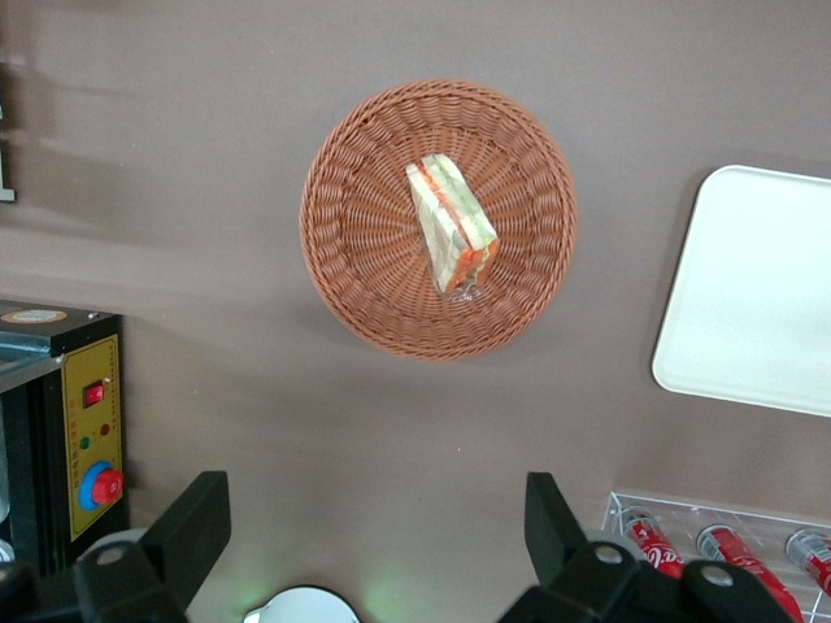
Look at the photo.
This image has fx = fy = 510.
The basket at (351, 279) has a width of 294 mm.
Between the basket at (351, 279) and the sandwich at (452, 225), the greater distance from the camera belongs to the basket.
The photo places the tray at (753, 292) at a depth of 578 mm.
